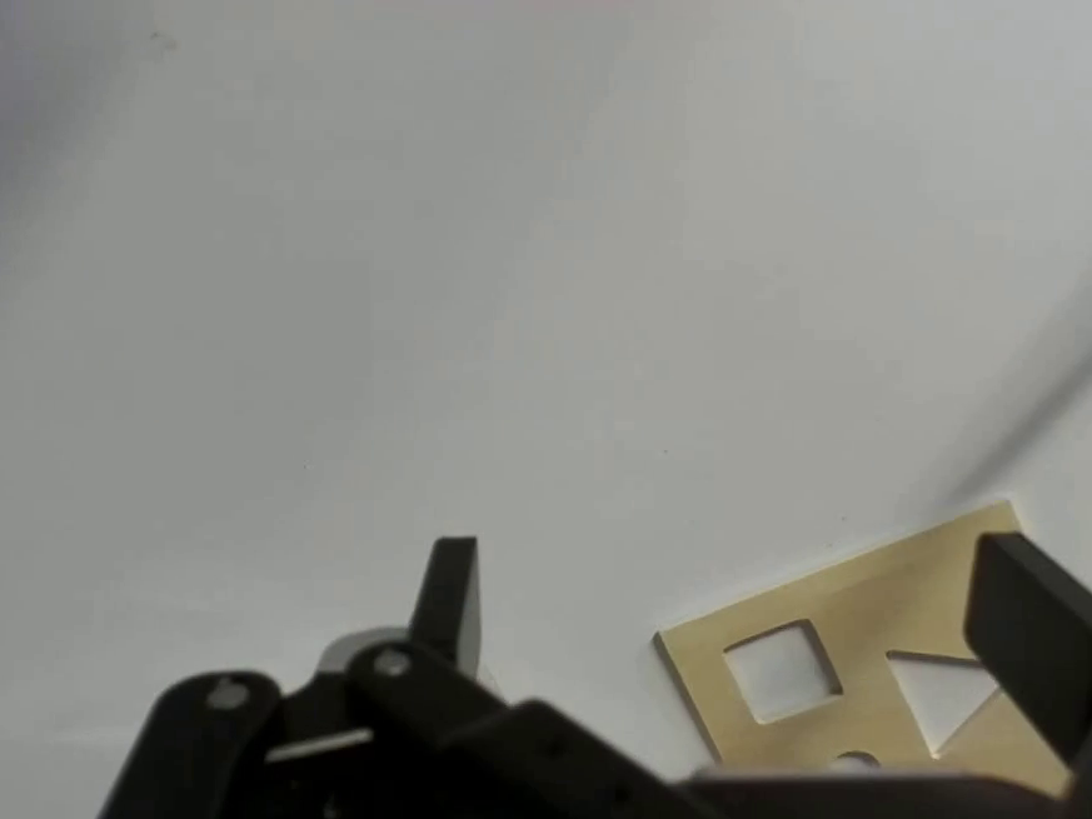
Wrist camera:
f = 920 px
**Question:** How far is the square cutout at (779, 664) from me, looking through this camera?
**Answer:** 345 millimeters

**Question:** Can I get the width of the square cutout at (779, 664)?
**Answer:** 35 millimeters

